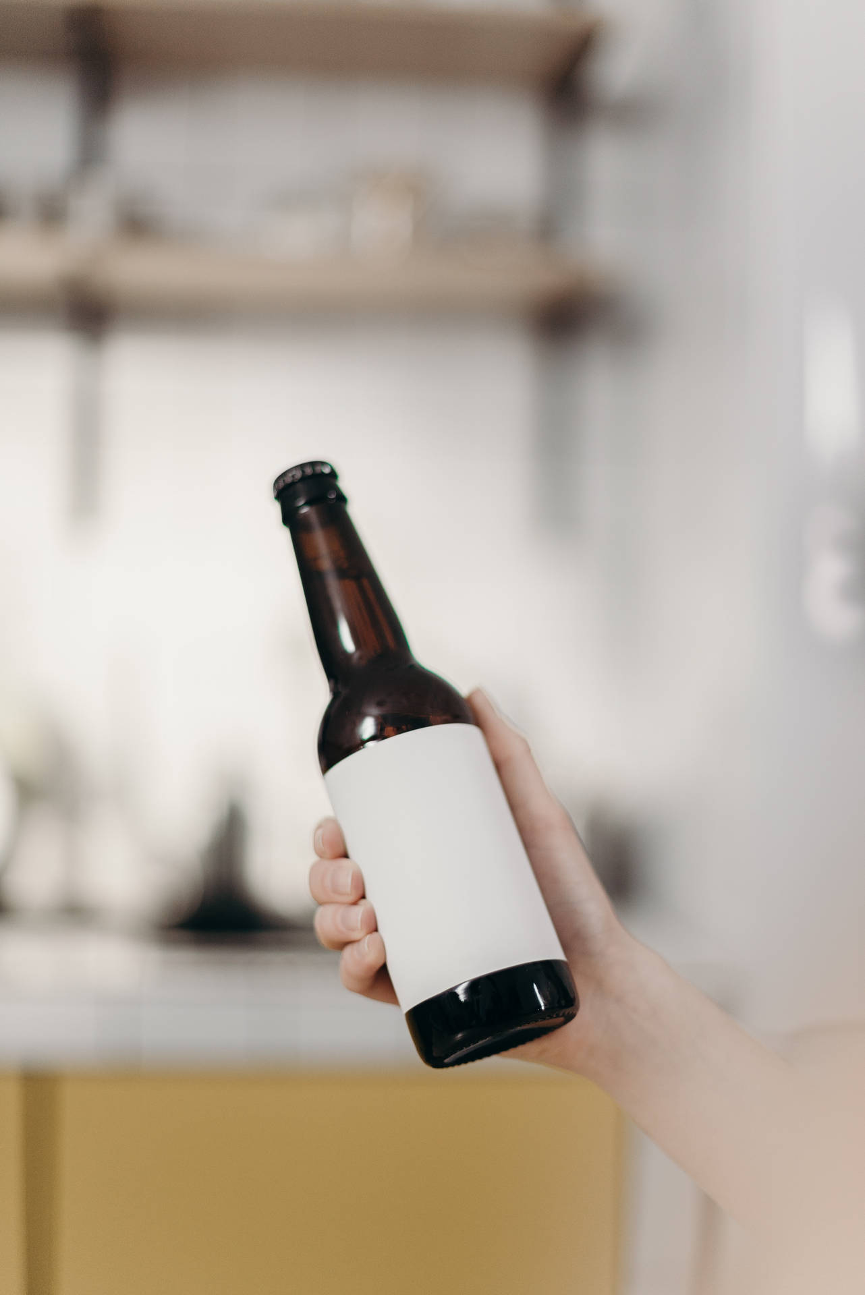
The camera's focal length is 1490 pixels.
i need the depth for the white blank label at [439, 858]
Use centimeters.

roughly 52.2 centimeters

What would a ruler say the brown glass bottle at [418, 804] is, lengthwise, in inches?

roughly 8.7 inches

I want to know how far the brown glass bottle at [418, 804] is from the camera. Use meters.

roughly 0.528 meters

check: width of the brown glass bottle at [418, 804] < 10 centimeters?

yes

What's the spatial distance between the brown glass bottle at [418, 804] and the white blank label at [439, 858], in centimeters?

roughly 2.1 centimeters

